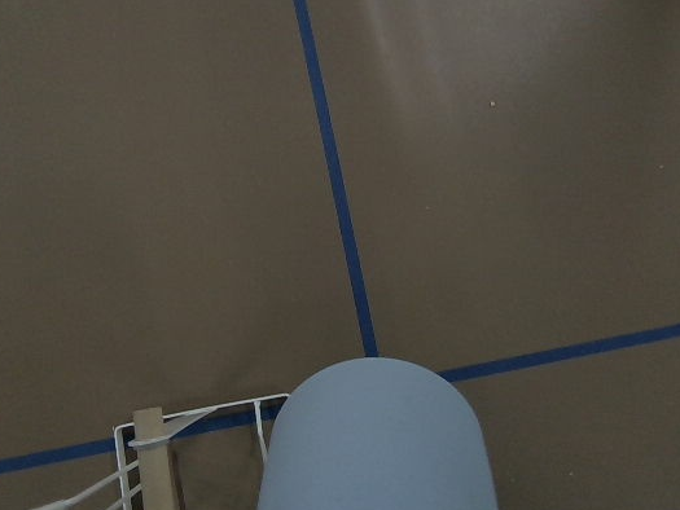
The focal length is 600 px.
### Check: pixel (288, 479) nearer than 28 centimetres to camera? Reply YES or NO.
YES.

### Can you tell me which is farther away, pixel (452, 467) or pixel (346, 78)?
My answer is pixel (346, 78).

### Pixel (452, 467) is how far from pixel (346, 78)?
Close to 39.2 centimetres.

